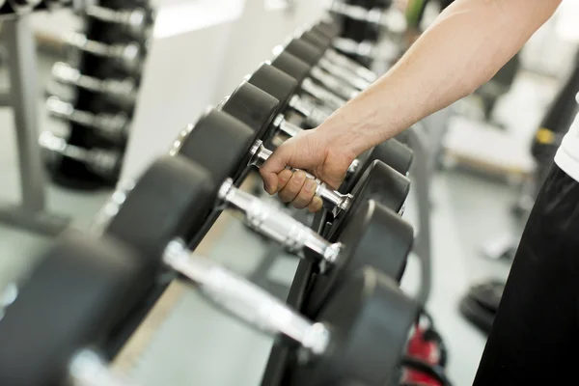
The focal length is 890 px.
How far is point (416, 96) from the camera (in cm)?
139.0
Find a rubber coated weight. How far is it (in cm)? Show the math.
Location: (264, 128)
Opposite edges: (228, 97), (407, 171)
Apparent size = sqrt((407 - 228)^2 + (171 - 97)^2) = 194 px
Physical size ≈ 26.2 cm
Depth = focal length * physical size / apparent size = 890 * 26.2 / 194 = 120.2 cm
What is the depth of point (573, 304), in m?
1.406
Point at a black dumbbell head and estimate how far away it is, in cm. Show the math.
Location: (366, 249)
Opposite edges: (304, 309), (400, 218)
Apparent size = sqrt((400 - 304)^2 + (309 - 218)^2) = 132 px
Physical size ≈ 15.8 cm
Depth = focal length * physical size / apparent size = 890 * 15.8 / 132 = 106.5 cm
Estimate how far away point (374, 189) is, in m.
1.238
